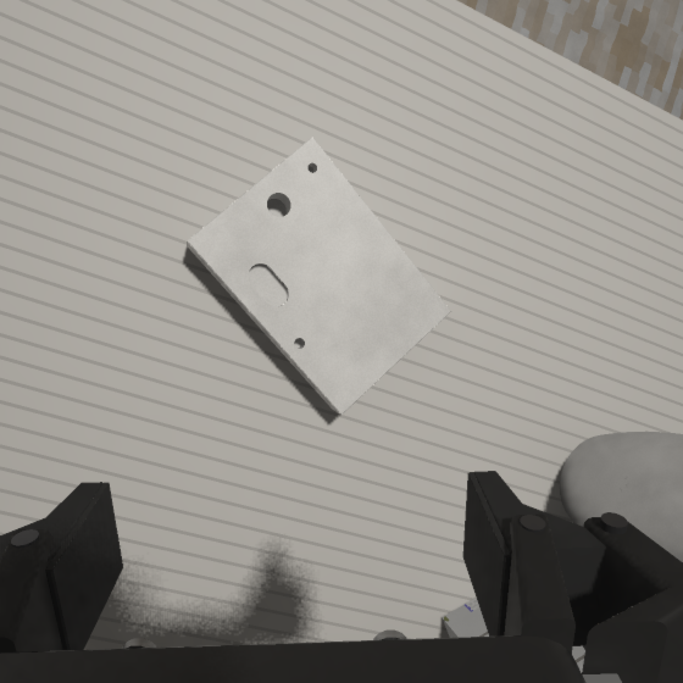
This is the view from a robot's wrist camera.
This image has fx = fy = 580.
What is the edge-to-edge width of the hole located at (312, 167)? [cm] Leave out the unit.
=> 0.5
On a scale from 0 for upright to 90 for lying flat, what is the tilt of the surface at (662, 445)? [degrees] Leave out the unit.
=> 4
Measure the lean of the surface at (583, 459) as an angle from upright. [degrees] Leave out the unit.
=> 14
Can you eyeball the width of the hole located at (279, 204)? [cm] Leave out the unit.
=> 1.2
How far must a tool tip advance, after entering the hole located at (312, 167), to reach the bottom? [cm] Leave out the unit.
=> 0.7
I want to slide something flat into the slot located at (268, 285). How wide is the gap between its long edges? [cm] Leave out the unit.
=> 1.3
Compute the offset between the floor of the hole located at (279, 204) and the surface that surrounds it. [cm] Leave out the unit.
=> 1.5
